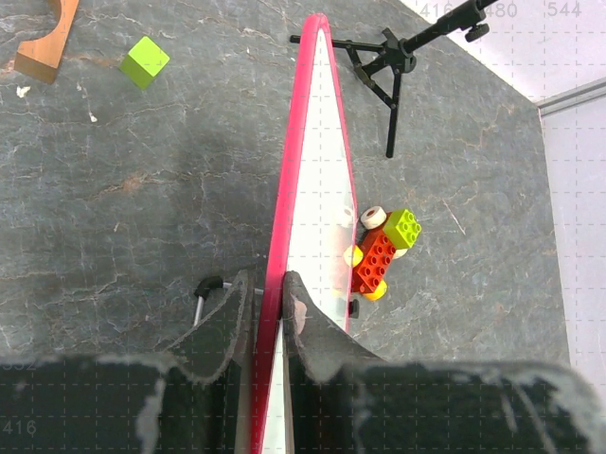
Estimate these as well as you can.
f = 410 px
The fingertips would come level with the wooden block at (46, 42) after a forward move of 193 mm.
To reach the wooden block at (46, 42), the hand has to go left.
